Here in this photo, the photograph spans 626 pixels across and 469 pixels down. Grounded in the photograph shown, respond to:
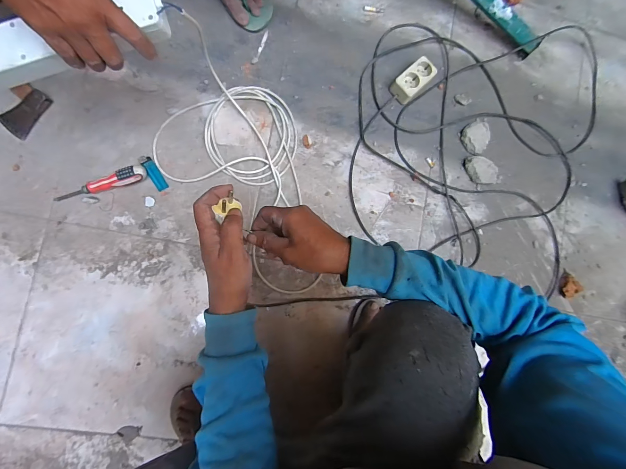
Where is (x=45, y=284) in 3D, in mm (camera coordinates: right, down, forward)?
(-534, 99, 590)

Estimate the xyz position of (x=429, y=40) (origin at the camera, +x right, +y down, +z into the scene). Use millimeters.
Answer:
(297, -494, 753)

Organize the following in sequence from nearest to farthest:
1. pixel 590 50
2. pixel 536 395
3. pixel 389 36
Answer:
pixel 536 395
pixel 389 36
pixel 590 50

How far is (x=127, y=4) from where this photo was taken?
0.357m

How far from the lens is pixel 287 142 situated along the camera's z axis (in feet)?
2.234

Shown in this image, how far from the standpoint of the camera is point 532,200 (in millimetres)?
788

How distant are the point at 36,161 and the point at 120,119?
0.598 ft

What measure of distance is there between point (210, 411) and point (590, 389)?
35.7cm

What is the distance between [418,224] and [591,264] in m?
0.508

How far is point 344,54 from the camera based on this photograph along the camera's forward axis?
71.6 cm

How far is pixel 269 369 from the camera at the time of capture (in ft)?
2.153

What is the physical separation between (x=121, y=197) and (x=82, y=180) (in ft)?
0.271

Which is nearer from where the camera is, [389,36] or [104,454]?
[104,454]

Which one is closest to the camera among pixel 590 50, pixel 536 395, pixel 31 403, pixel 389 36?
pixel 536 395

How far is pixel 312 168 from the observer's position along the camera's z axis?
2.262 ft

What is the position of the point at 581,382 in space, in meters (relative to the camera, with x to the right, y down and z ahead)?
(0.229, 0.126, 0.255)

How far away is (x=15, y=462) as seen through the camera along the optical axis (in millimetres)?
568

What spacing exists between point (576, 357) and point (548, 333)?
0.028 metres

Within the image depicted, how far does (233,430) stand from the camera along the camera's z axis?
317mm

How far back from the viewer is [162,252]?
0.628 meters

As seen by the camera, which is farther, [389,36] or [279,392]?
[389,36]

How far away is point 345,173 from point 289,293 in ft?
1.004

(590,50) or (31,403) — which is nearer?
(31,403)
